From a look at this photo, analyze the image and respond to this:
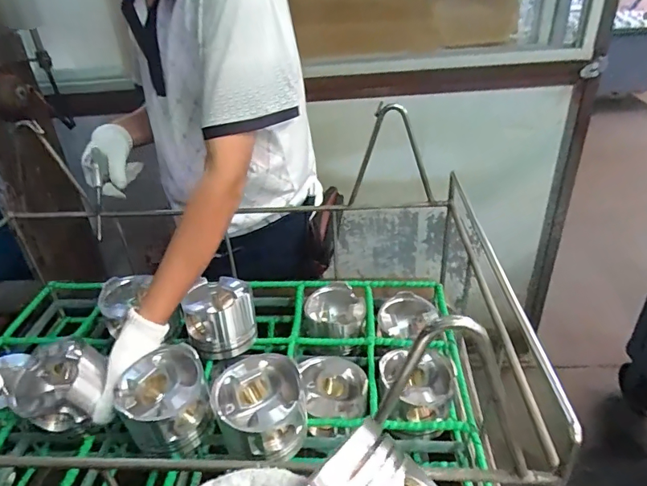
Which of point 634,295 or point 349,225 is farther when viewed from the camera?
point 634,295

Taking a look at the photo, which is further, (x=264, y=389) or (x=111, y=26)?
(x=111, y=26)

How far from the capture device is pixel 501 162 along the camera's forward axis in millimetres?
1288

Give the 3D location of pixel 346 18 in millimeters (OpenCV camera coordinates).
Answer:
(57, -558, 1136)

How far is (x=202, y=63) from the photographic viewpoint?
66.4 cm

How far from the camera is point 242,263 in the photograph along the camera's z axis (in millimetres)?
924

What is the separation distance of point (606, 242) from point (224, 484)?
174.6 centimetres

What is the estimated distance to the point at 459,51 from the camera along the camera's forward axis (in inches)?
44.09

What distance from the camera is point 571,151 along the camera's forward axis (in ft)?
4.206

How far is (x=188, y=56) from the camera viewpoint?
68.1cm

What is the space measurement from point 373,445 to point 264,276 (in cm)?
67.5

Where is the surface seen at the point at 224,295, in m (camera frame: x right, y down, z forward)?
(-0.166, 0.089, 0.762)

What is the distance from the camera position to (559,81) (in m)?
1.148

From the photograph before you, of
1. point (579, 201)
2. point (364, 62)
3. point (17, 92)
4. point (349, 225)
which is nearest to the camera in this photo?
point (17, 92)

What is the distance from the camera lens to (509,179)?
132.8 cm

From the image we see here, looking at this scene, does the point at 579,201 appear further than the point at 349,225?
Yes

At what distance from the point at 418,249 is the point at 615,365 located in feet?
2.615

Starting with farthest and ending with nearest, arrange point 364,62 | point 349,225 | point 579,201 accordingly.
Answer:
point 579,201
point 349,225
point 364,62

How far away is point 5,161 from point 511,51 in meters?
1.173

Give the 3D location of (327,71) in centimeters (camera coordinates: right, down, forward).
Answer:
(0.9, -43.1, 114.4)

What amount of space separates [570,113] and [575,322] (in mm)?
842

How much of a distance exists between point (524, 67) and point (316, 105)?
1.720 feet

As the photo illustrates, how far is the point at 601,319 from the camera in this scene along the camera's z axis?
163.4cm
